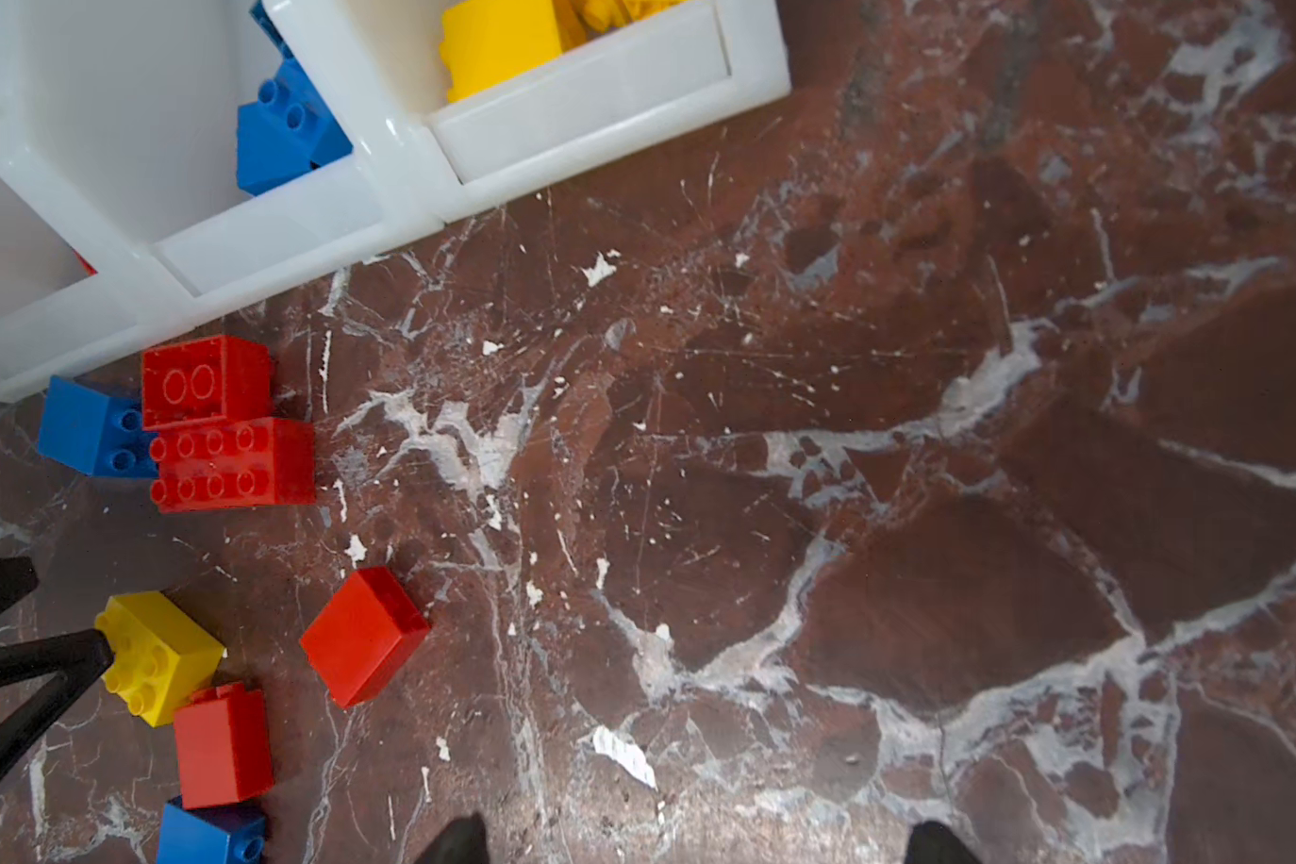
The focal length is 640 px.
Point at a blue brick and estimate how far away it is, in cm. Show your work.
Location: (91, 435)
Edges: (89, 475), (113, 396)
Size in pixels = √((113 - 89)² + (475 - 396)²) = 83 px
Actual size ≈ 3.2 cm
Depth = focal length · actual size / size in pixels = 640 · 3.2 / 83 = 24.7 cm
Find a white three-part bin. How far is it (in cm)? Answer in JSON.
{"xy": [41, 58], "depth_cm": 20.9}
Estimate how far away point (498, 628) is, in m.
0.235
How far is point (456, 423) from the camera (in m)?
0.244
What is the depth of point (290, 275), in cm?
23.1
